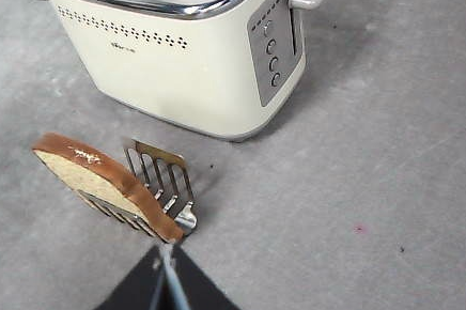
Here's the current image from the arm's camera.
Q: From the tips of the fingers, how far is it to the bread at pixel 98,175? In cm, please.
A: 24.7
Q: Which direction, left or right, aligns the end effector with the toaster at pixel 179,60?
A: right
Q: What's the approach distance from the fingertips to the toaster at pixel 179,60? In cm, please.
A: 33.4
Q: How far to the left or right of where the gripper is pointing is the rack at pixel 161,182? In cm, please. Positive means right.
A: -0.4
Q: How far must you still advance to be level with the rack at pixel 161,182? In cm, please.
A: 36.1
